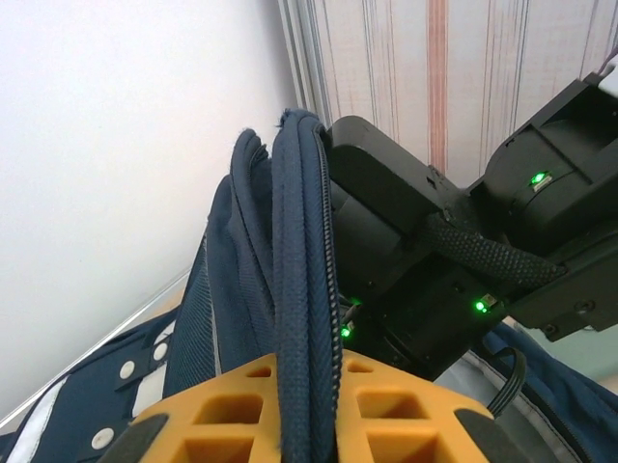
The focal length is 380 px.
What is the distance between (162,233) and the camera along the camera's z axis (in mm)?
604

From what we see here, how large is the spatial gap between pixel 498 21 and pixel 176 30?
465 millimetres

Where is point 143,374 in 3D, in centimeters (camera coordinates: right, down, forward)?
(-12.1, 10.9, 28.0)

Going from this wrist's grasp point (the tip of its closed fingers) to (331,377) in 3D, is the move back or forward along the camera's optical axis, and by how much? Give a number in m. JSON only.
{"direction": "back", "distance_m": 0.023}

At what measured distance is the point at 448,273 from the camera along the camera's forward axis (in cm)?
15.4

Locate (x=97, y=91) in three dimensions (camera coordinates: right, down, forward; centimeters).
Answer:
(-26.8, -17.8, 48.1)

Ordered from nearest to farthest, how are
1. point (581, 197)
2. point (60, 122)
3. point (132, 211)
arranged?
point (581, 197)
point (60, 122)
point (132, 211)

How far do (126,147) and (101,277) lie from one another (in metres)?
0.188

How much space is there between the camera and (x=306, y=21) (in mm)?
684

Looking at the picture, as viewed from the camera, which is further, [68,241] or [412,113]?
[412,113]

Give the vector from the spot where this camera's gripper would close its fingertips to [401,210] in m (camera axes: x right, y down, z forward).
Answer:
(0.036, -0.041, 0.049)

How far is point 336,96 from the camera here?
73.7 centimetres

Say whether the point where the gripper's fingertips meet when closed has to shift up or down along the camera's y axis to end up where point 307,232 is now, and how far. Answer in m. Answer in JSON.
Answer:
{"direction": "up", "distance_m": 0.033}

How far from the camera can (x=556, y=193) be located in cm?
13.5

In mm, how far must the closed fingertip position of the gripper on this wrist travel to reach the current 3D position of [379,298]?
76

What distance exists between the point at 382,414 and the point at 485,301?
0.099 meters

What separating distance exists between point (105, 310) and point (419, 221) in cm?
53.8

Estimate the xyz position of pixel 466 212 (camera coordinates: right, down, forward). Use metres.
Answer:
(0.070, -0.007, 0.163)

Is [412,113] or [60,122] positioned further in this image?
[412,113]

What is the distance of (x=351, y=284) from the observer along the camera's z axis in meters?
0.156

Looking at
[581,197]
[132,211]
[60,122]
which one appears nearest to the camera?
[581,197]

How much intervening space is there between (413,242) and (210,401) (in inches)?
4.01

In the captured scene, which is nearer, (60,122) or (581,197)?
(581,197)

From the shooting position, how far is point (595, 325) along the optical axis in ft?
0.446

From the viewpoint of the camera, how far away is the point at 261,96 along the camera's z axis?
73.5 cm

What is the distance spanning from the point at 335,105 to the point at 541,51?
35.4 cm

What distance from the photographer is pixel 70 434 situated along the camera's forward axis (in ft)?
0.875
